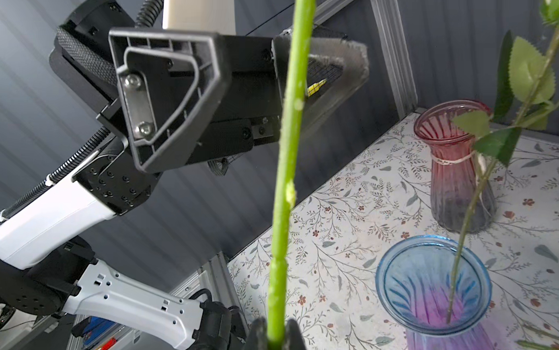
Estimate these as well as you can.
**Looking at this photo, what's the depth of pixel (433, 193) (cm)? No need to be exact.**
50 cm

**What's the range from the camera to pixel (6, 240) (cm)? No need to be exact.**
31 cm

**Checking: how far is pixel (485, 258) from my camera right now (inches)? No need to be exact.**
18 in

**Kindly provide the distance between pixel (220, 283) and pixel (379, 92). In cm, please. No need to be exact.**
71 cm

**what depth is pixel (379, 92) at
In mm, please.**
850 mm

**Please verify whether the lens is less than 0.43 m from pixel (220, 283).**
No

